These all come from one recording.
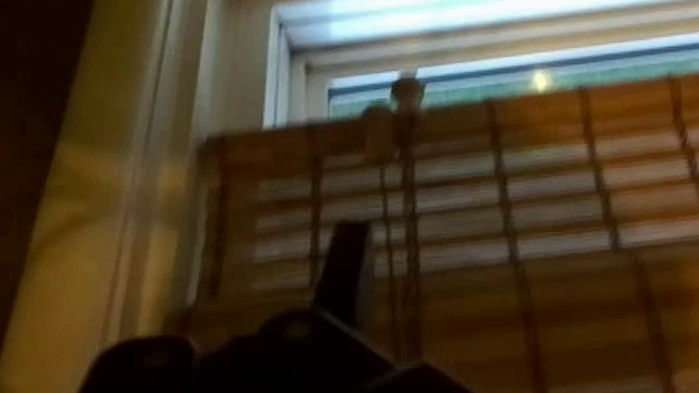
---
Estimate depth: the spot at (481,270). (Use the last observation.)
37.6 centimeters
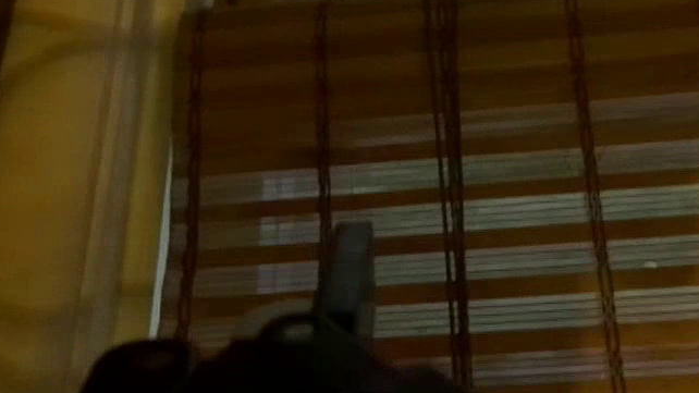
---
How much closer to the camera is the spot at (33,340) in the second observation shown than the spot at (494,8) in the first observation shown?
27.4 centimeters
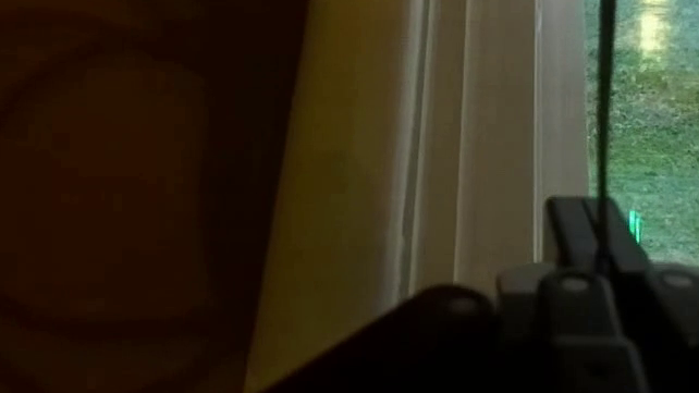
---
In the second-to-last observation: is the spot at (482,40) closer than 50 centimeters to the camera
yes
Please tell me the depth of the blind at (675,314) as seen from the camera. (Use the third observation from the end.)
33.1 centimeters
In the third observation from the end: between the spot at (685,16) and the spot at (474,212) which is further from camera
the spot at (685,16)
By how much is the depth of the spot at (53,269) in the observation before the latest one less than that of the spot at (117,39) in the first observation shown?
15.9 centimeters
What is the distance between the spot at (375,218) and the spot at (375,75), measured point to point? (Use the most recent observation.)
5.3 centimeters
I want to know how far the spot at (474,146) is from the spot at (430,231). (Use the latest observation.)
6.2 centimeters
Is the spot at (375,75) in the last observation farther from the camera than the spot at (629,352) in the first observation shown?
no
